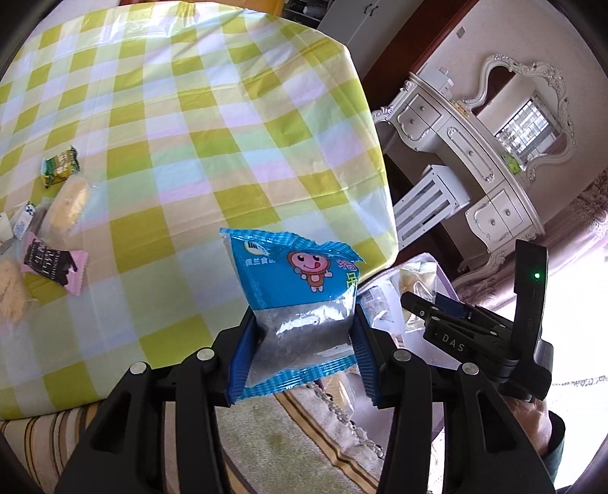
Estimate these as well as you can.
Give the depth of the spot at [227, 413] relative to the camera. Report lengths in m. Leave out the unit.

0.120

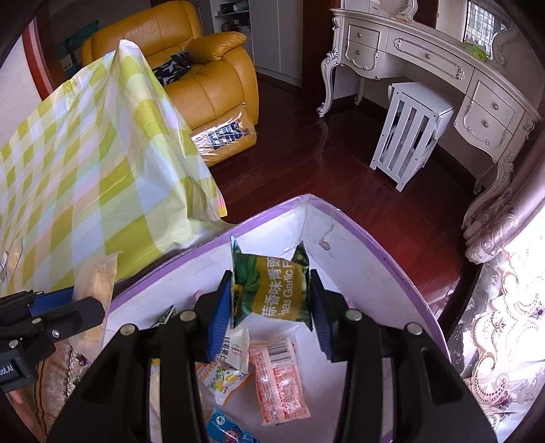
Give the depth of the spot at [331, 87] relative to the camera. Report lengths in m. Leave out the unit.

1.110

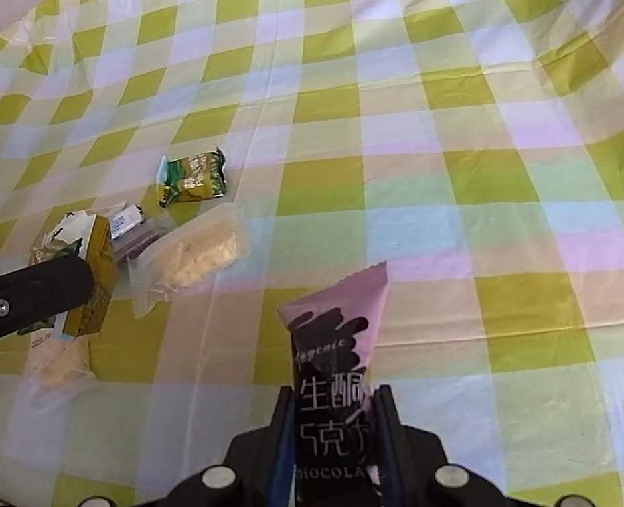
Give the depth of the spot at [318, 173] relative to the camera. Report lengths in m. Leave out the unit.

0.286

